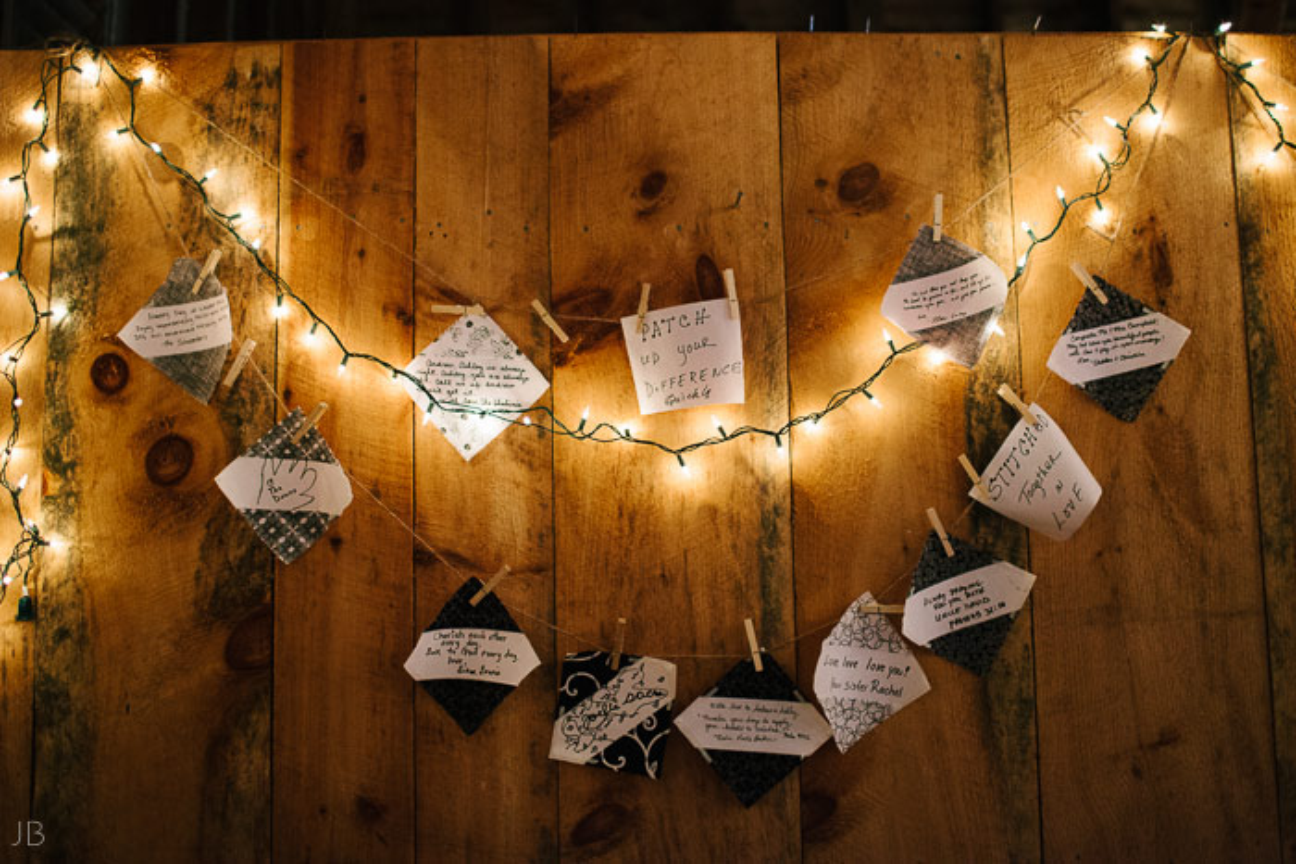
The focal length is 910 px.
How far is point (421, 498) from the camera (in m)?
1.254
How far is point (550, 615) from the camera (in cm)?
124.3
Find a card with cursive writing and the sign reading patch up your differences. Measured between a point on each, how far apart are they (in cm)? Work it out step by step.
Card with cursive writing: at (865, 674), depth ≈ 120.8 cm
Sign reading patch up your differences: at (685, 357), depth ≈ 124.0 cm
Gap across the image ≈ 48.5 cm
Depth gap = 124.0 − 120.8 = 3.2 cm
Total distance = √(gap across the image² + depth gap²) = √(48.5² + 3.2²) = 48.6 cm
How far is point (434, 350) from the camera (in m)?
1.252
